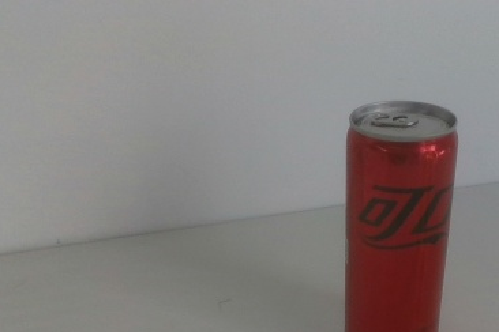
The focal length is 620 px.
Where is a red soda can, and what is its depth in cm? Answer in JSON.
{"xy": [401, 142], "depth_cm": 28.4}
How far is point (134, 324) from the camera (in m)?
0.42
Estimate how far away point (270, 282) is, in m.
0.46
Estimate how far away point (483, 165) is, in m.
0.57
